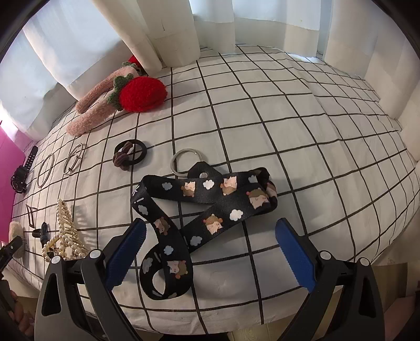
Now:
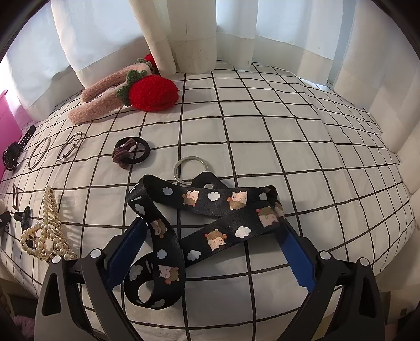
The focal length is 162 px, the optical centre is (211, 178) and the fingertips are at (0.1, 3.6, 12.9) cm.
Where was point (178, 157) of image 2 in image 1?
[173, 152]
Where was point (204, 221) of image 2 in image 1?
[202, 208]
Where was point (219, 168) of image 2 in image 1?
[212, 156]
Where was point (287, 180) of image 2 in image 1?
[280, 159]
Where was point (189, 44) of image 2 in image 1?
[169, 39]
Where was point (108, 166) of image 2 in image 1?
[111, 171]
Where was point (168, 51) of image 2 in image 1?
[150, 50]
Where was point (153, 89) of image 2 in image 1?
[140, 90]
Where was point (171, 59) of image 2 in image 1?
[155, 57]
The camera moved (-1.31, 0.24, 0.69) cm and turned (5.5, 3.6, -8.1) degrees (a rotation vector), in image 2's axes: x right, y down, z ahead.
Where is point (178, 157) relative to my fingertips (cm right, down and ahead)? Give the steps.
Same point in image 1: (173, 152)
Lens distortion: small
With the camera's turn undone = (173, 152) rotated by (-5.5, -3.6, 8.1) degrees = (166, 162)
Parallax in x = 166 - 178 = -12 px
Pixels from centre = 166 - 211 = -45 px
Depth = (focal length * move right - pixels from centre * move ahead) / parallax = (162 * (-1.31) - (-45) * 0.69) / (-12) = (-212.22 - (-31.05)) / (-12) = -181.17 / (-12) = 15.1 cm
Right of the camera = (x - centre x) * depth / focal length = (178 - 211) * 15.1 / 162 = -3.1 cm
Down from the camera = (y - centre y) * depth / focal length = (157 - 178) * 15.1 / 162 = -2.0 cm
From the fingertips = (right, down, depth) - fingertips = (-3.1, -2.0, 15.1) - (0.1, 3.6, 12.9) = (-3.2, -5.6, 2.2) cm
If I closed now, would that point be between the fingertips? no
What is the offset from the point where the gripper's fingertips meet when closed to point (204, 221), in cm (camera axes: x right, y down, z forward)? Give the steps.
Same point in image 1: (202, 208)
Lens distortion: small
With the camera's turn undone = (202, 208) rotated by (-5.5, -3.6, 8.1) degrees = (186, 222)
Parallax in x = 186 - 204 = -18 px
Pixels from centre = 186 - 211 = -25 px
Depth = (focal length * move right - pixels from centre * move ahead) / parallax = (162 * (-1.31) - (-25) * 0.69) / (-18) = (-212.22 - (-17.25)) / (-18) = -194.97 / (-18) = 10.8 cm
Right of the camera = (x - centre x) * depth / focal length = (204 - 211) * 10.8 / 162 = -0.5 cm
Down from the camera = (y - centre y) * depth / focal length = (221 - 178) * 10.8 / 162 = 2.9 cm
From the fingertips = (right, down, depth) - fingertips = (-0.5, 2.9, 10.8) - (0.1, 3.6, 12.9) = (-0.6, -0.7, -2.1) cm
If I closed now, would that point be between the fingertips? maybe
